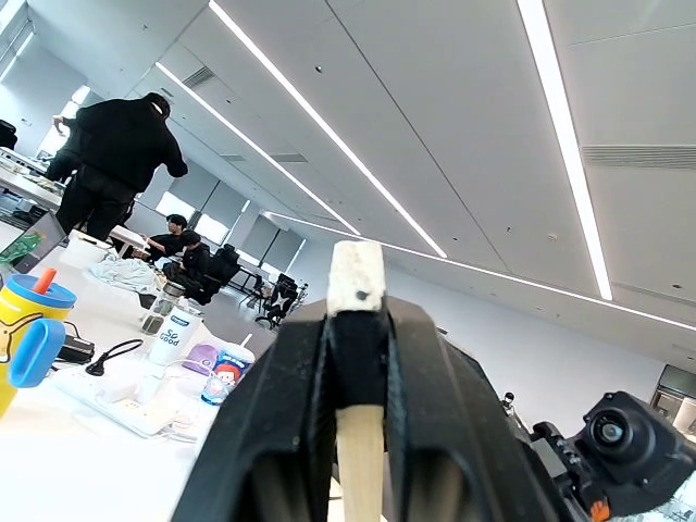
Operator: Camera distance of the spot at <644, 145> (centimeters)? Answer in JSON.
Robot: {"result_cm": 187.6}
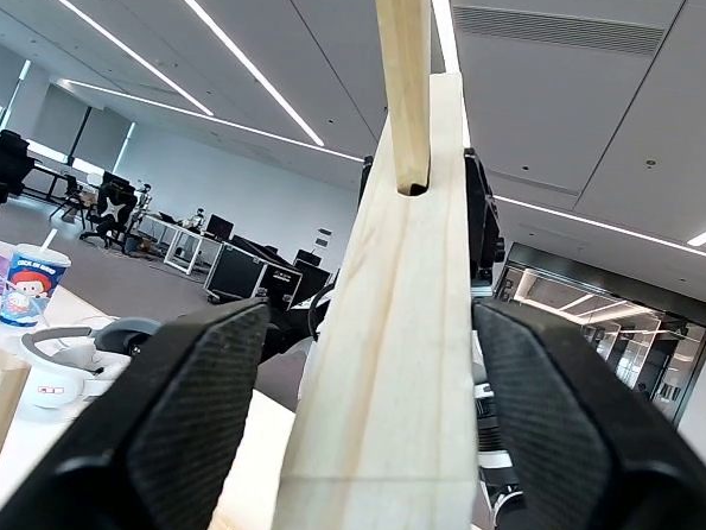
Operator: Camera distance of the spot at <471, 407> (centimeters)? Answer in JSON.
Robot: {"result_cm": 7.0}
